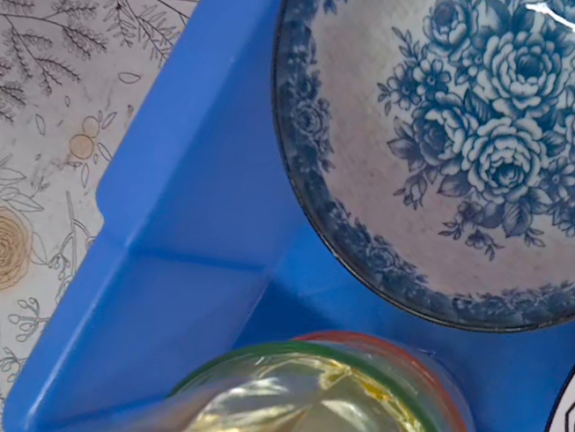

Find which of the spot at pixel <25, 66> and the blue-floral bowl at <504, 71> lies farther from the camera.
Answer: the spot at pixel <25, 66>
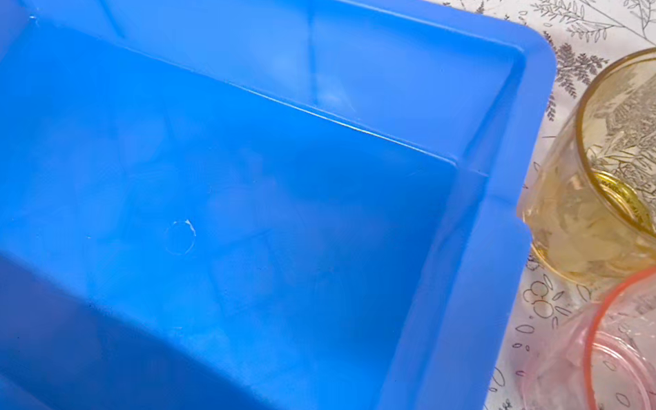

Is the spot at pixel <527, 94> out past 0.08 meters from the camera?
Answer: yes
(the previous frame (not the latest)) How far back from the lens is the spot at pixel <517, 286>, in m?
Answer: 0.157 meters
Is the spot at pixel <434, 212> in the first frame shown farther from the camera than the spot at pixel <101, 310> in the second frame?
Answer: no
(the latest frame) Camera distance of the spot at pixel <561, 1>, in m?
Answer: 0.334 meters
